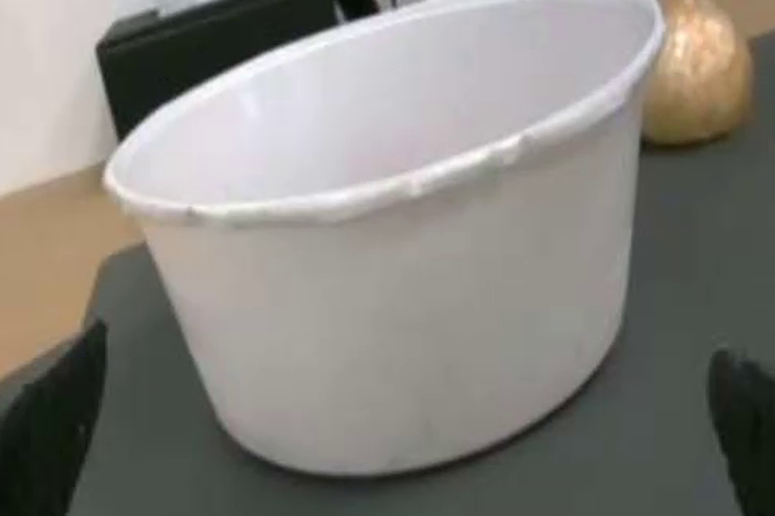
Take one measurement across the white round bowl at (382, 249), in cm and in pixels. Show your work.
Real size ≈ 16.9 cm
Endpoints: (180, 324), (637, 155)
Apparent size = sqrt((637 - 180)^2 + (324 - 155)^2) = 487 px
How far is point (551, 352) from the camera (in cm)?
27.4
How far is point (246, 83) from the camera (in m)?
0.41
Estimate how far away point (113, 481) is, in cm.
33.3
